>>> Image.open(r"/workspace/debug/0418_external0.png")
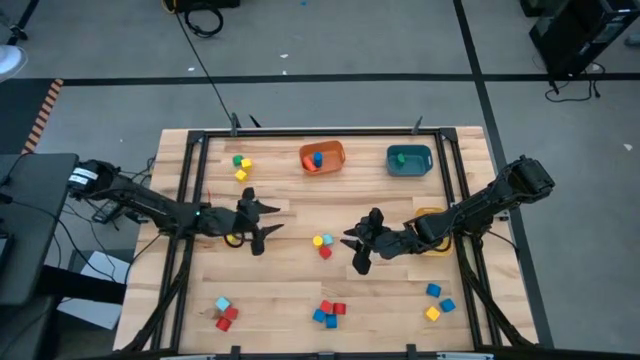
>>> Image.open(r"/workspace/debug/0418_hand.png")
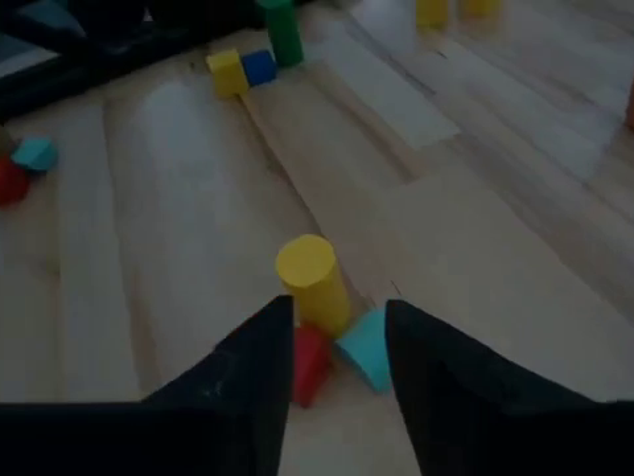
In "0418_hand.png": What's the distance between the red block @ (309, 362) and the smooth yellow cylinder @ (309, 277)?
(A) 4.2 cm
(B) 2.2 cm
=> (A) 4.2 cm
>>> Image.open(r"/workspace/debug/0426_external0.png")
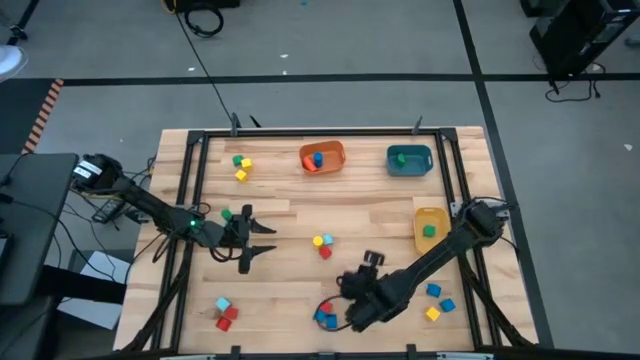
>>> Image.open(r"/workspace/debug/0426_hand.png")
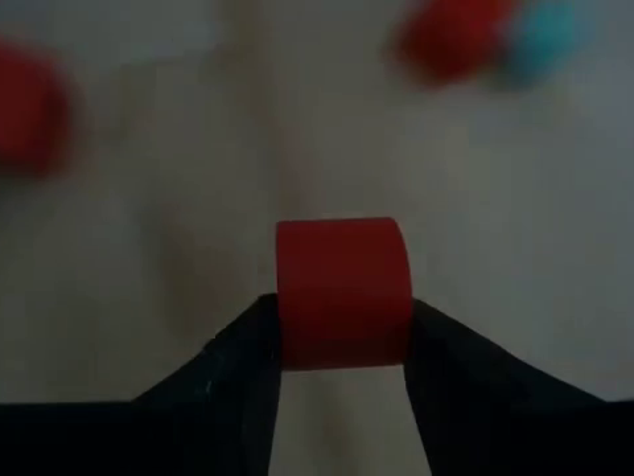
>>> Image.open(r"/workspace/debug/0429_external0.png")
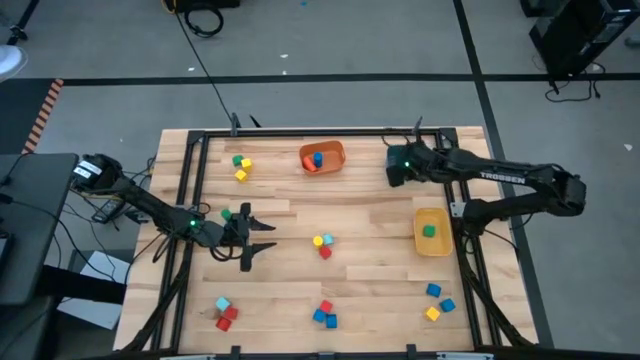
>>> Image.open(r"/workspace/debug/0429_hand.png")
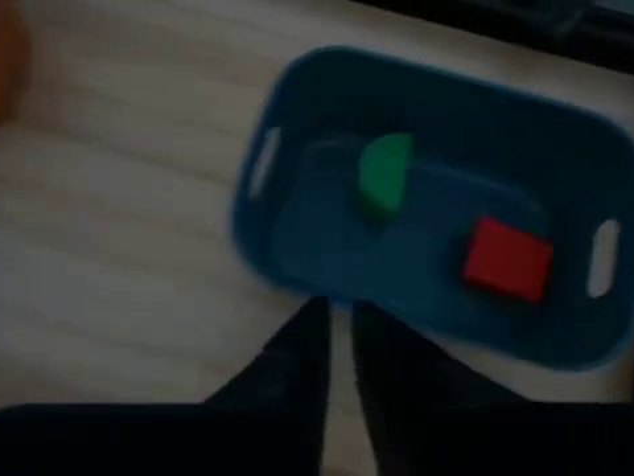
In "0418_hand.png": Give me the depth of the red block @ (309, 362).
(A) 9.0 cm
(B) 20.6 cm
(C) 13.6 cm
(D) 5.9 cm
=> (B) 20.6 cm
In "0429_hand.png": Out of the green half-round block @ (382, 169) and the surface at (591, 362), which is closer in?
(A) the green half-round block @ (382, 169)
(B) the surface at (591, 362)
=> (B) the surface at (591, 362)
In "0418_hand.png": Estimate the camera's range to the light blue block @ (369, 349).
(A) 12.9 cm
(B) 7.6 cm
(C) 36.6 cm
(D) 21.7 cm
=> (D) 21.7 cm
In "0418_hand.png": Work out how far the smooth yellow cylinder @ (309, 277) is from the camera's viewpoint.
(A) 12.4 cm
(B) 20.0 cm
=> (B) 20.0 cm
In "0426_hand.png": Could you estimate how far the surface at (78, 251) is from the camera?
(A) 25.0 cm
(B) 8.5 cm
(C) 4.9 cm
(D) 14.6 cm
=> (D) 14.6 cm
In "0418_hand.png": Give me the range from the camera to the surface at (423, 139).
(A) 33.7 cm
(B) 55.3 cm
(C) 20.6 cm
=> (A) 33.7 cm
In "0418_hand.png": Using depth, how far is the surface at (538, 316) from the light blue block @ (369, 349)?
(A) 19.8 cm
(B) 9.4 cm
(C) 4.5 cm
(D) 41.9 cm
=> (B) 9.4 cm
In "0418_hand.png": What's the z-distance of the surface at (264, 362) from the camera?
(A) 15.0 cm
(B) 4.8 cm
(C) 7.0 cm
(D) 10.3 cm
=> (C) 7.0 cm
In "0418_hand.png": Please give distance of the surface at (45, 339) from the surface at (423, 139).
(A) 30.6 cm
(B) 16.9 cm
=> (A) 30.6 cm
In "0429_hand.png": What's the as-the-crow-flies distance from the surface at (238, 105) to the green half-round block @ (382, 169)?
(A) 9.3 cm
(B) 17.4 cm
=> (A) 9.3 cm
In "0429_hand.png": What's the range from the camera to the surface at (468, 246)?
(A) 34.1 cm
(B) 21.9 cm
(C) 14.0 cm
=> (B) 21.9 cm
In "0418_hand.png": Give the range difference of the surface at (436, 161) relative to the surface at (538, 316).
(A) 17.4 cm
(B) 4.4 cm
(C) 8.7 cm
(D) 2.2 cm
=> (C) 8.7 cm
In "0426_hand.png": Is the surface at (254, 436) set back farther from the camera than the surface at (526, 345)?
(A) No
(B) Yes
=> (A) No
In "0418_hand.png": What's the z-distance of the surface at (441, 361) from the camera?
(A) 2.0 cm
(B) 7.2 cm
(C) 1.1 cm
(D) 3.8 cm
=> (B) 7.2 cm
